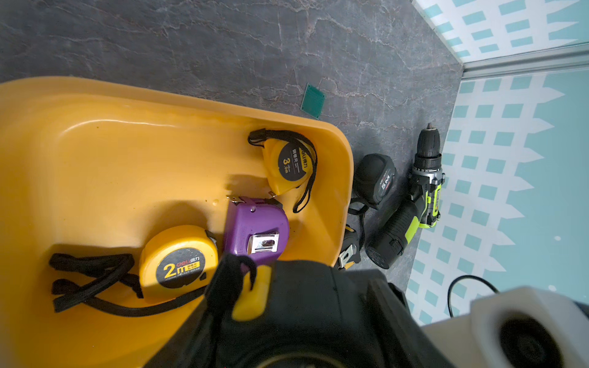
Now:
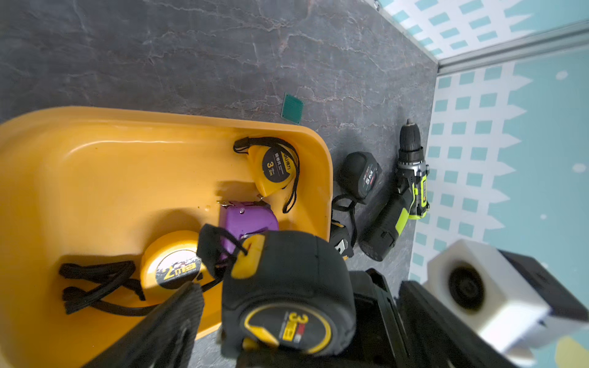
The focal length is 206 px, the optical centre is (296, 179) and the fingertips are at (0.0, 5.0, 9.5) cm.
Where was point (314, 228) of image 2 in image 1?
[327, 232]
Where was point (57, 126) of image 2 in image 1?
[54, 99]
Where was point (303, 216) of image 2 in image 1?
[315, 217]
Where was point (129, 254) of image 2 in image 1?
[128, 246]
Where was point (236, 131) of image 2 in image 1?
[253, 121]
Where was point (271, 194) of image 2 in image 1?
[284, 193]
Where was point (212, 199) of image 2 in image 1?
[221, 193]
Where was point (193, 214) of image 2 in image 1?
[200, 208]
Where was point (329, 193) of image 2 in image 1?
[347, 198]
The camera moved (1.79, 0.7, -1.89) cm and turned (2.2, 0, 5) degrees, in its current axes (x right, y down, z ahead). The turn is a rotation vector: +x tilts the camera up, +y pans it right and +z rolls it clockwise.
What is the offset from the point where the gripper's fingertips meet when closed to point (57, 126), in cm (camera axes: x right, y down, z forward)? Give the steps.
Match in image 1: (54, 99)
Lens distortion: small, but non-square pixels can throw off triangulation
Depth ≈ 11.1 cm
Right of the camera ≈ -12.9 cm
Down from the camera ≈ -2.7 cm
Offset = (right, down, depth) - fingertips = (-12.9, -2.7, 11.1) - (0.0, 5.0, 9.5) = (-12.9, -7.7, 1.6) cm
Is that point where the fingertips would close? no
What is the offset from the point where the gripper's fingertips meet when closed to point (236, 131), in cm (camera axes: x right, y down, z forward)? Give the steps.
Match in image 1: (253, 121)
Lens distortion: small
With the camera's turn undone = (253, 121) rotated by (-2.2, 0, -5) degrees = (249, 133)
Disparity in x = 249 - 236 = 13 px
Pixels from centre = 249 - 296 = -47 px
Depth = (focal length · move right - pixels from centre · move ahead) / disparity = (206 · 1.79 - (-47) · (-1.89)) / 13 = (368.74 - 88.83) / 13 = 279.91 / 13 = 21.5 cm
Right of the camera ≈ -6.2 cm
Down from the camera ≈ -4.7 cm
Offset = (right, down, depth) - fingertips = (-6.2, -4.7, 21.5) - (0.0, 5.0, 9.5) = (-6.2, -9.7, 12.0) cm
Is that point where the fingertips would close? no
